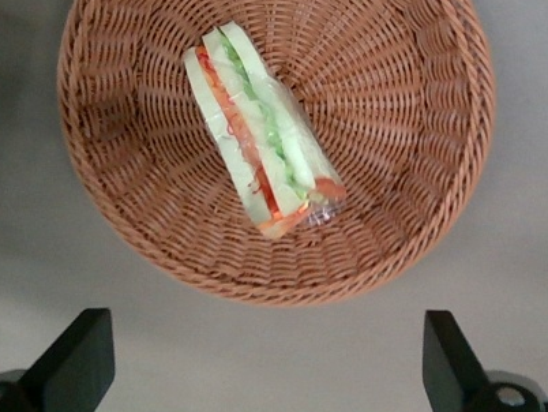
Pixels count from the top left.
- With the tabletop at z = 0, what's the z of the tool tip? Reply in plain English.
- I'd estimate 257 millimetres.
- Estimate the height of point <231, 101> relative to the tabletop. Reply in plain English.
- It's 75 millimetres up.
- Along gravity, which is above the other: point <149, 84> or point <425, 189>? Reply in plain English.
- It's point <425, 189>.
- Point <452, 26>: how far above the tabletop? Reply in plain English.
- It's 59 millimetres up.
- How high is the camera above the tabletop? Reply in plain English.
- It's 395 millimetres up.
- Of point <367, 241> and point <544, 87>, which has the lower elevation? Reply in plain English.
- Point <544, 87> is lower.
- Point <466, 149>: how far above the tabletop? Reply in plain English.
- It's 61 millimetres up.
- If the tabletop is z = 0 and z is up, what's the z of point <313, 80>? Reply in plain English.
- It's 20 millimetres up.
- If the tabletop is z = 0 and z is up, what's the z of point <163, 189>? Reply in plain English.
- It's 20 millimetres up.
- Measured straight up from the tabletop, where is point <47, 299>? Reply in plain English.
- Its height is 0 millimetres.
